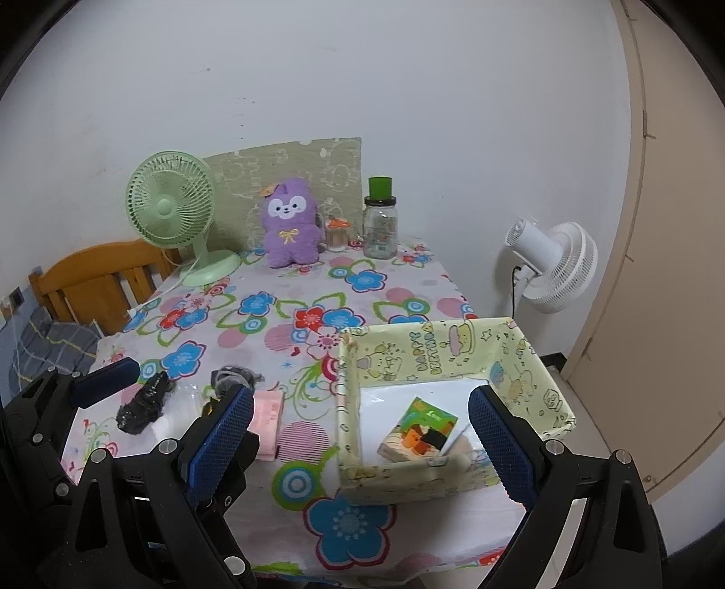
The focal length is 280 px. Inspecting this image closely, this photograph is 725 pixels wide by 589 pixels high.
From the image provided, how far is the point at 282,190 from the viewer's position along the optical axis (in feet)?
2.06

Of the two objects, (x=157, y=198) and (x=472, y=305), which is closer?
(x=157, y=198)

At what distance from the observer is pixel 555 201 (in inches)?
28.38

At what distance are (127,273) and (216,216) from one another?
0.39 m

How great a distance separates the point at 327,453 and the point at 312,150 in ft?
2.17

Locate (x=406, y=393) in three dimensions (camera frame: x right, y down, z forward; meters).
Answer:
(0.055, 0.098, 0.320)

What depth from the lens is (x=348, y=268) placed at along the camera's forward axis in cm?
61.3

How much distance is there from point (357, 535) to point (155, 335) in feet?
1.59

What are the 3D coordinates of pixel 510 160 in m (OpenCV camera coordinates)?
(0.444, -0.443, 0.651)

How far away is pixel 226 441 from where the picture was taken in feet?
0.27

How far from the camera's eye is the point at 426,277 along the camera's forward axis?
0.57 m

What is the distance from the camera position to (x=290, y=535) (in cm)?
19.0

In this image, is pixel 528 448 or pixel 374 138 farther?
pixel 374 138

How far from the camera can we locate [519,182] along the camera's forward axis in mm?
690

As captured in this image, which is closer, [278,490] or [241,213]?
[278,490]

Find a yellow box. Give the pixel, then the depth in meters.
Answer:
[435,349], 0.298 meters

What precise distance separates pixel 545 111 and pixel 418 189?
20.31 inches

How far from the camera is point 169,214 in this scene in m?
0.44
